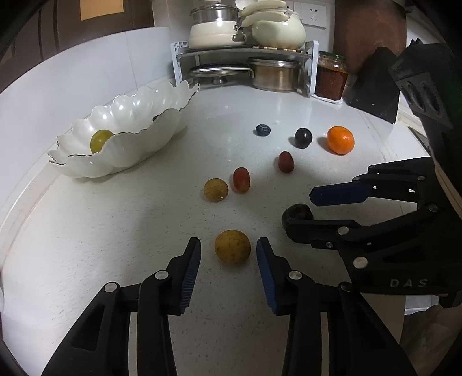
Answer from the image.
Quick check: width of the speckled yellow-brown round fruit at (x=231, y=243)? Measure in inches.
Approx. 1.0in.
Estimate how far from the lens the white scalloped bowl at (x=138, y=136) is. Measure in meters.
Approx. 0.168m.
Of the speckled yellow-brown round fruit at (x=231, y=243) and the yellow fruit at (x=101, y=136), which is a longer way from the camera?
The yellow fruit.
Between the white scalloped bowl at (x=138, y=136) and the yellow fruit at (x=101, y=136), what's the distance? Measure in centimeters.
Approx. 11.2cm.
